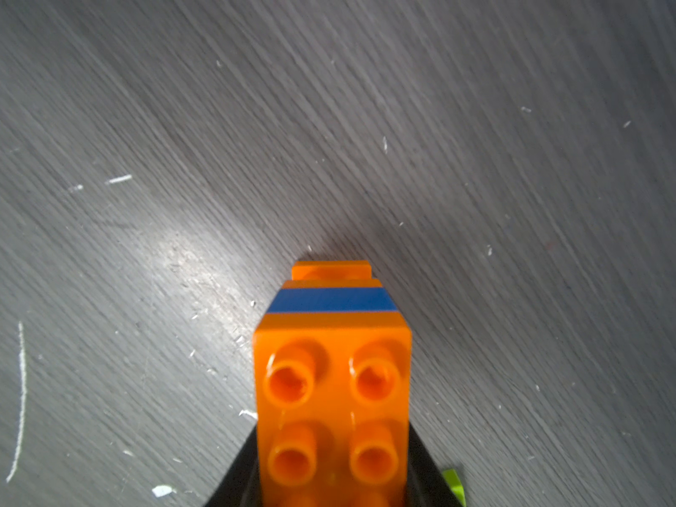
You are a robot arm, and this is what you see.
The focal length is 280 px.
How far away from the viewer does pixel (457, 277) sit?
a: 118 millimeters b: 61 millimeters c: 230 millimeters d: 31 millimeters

a: 118 millimeters

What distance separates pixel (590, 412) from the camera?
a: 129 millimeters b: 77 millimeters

a: 129 millimeters

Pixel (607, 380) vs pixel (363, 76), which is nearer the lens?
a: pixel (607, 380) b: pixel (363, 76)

b: pixel (363, 76)

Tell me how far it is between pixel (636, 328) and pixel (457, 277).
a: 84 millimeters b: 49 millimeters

a: 84 millimeters

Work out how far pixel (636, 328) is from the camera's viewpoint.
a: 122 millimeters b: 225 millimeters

a: 122 millimeters

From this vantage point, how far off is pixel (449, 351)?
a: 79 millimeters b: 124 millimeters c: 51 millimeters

b: 124 millimeters

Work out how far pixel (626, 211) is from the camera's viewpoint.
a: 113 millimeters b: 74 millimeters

a: 113 millimeters

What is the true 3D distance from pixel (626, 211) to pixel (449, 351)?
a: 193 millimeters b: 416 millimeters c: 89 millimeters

c: 89 millimeters

